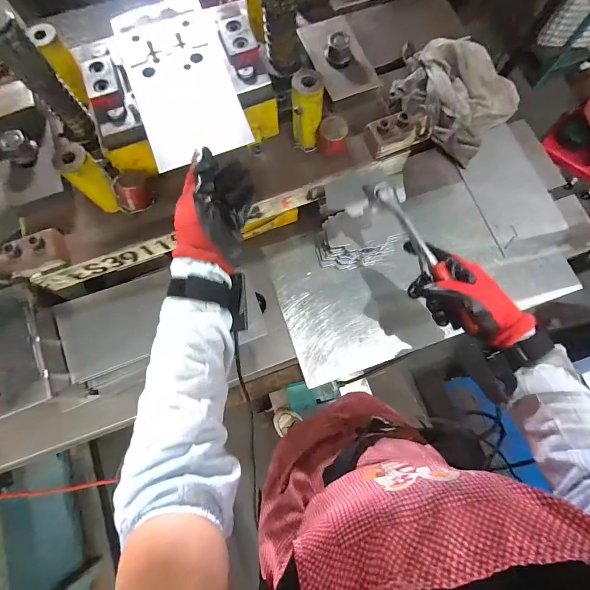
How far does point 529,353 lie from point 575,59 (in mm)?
2443

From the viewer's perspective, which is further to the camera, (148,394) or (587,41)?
(587,41)

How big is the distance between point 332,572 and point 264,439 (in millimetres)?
1141

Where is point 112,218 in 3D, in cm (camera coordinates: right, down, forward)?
(-26.6, -11.1, 47.5)

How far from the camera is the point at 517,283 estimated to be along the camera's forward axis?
0.576 metres

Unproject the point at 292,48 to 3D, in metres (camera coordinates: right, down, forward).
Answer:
(-0.003, -0.346, 0.458)

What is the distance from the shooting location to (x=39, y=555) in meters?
1.008

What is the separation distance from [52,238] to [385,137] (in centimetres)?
46.8

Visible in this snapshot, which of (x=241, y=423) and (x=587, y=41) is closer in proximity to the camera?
(x=241, y=423)

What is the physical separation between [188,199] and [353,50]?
14.94 inches

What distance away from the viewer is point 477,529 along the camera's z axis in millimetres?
196

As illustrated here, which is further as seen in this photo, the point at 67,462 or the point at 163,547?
the point at 67,462

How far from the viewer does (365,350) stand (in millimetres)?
544

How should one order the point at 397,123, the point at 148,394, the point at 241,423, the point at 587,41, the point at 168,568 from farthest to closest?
the point at 587,41, the point at 241,423, the point at 397,123, the point at 148,394, the point at 168,568

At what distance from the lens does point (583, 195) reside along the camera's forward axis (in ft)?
3.230

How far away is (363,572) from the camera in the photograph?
0.187 metres

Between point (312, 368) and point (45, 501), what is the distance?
1.158 m

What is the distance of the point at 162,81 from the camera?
0.425 m

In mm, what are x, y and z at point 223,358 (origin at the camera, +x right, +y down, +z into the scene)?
(-76, 67, 346)

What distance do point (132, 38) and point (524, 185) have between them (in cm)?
69.4

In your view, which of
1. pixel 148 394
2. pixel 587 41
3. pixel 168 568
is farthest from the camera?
pixel 587 41

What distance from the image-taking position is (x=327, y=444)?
18.82 inches

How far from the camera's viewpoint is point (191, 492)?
25.3 centimetres
